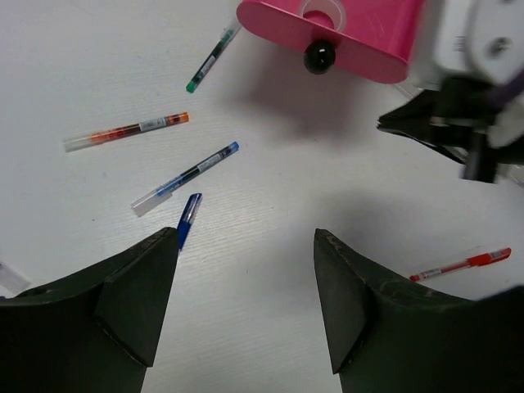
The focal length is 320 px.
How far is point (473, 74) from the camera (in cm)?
12.6
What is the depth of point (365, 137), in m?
0.432
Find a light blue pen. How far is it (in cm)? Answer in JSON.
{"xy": [159, 196], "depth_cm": 35.7}
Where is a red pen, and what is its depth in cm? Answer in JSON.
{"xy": [483, 259], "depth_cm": 40.0}
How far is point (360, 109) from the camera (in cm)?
44.5
